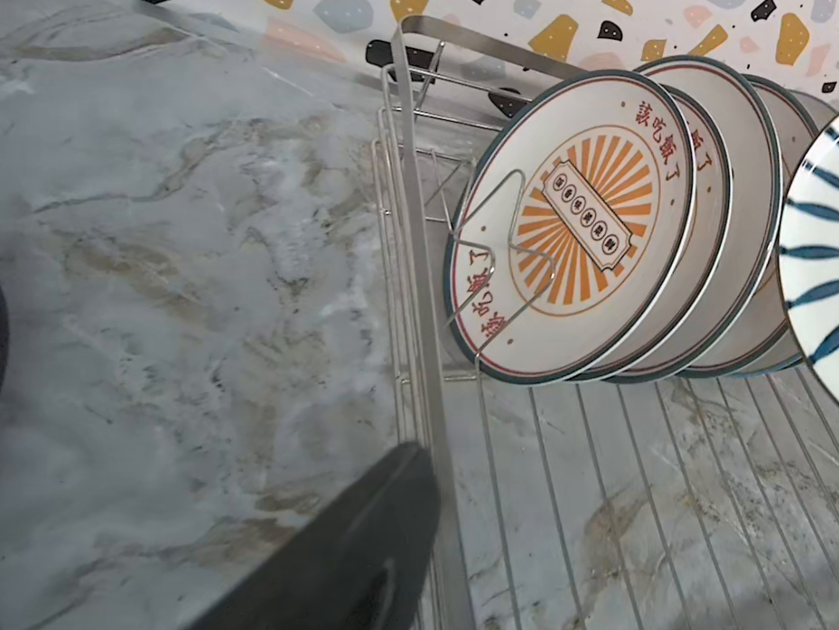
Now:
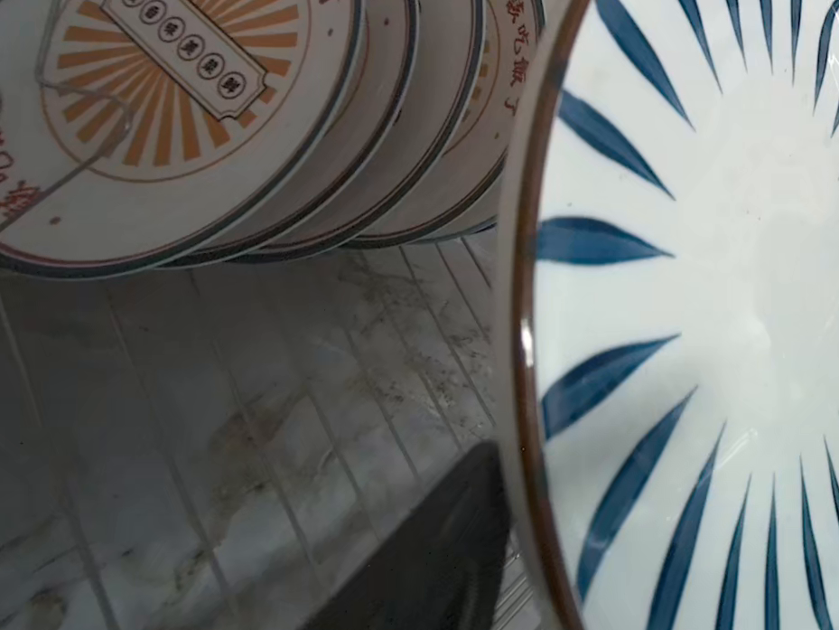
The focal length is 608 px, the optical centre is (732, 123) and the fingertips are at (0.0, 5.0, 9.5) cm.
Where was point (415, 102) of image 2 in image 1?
[730, 252]
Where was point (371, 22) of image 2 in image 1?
[699, 190]
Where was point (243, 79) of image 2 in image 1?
[617, 239]
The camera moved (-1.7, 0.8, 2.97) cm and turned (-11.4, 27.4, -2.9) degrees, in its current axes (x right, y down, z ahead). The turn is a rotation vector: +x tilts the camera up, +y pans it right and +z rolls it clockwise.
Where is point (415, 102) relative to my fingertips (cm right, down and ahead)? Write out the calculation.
Same point in image 1: (730, 252)
Lens distortion: small, but non-square pixels can throw off triangulation
Depth by eye ≈ 27.4 cm
Right of the camera = (x - centre x) × depth / focal length = (415 - 732) × 27.4 / 608 = -14.3 cm
Down from the camera = (y - centre y) × depth / focal length = (102 - 123) × 27.4 / 608 = -0.9 cm
From the fingertips = (right, down, depth) - fingertips = (-14.3, -0.9, 27.4) - (0.0, 5.0, 9.5) = (-14.3, -5.9, 17.9) cm
Between the fingers? no
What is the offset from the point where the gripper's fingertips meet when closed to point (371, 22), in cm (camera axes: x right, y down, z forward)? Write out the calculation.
Same point in image 1: (699, 190)
Lens distortion: small, but non-square pixels can throw off triangulation
Depth by eye ≈ 26.9 cm
Right of the camera ≈ -16.0 cm
Down from the camera ≈ -4.2 cm
From the fingertips = (right, down, depth) - fingertips = (-16.0, -4.2, 26.9) - (0.0, 5.0, 9.5) = (-16.0, -9.2, 17.4) cm
Between the fingers? no
